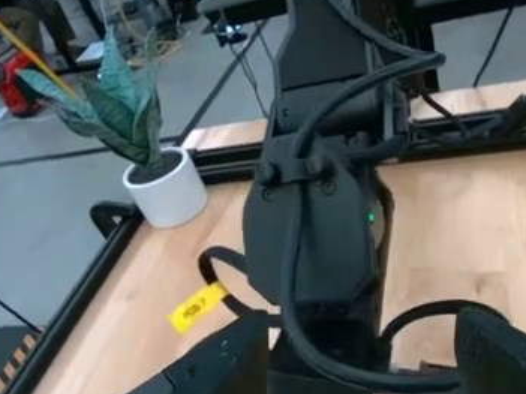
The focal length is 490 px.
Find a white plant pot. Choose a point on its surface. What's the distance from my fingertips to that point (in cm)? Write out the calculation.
Where the fingertips would meet: at (363, 338), depth ≈ 11.0 cm
White plant pot: at (170, 197), depth ≈ 66.2 cm
Forward = object depth - fingertip depth = 66.2 - 11.0 = 55.2 cm
Right of the fingertips ≈ -21.2 cm
Down from the fingertips ≈ -9.6 cm
Total distance = √(forward² + right² + down²) = √(55.2² + (-21.2)² + (-9.6)²) = 59.9 cm
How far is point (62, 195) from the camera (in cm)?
288.2
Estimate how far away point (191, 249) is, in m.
0.64
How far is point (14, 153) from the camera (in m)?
3.60
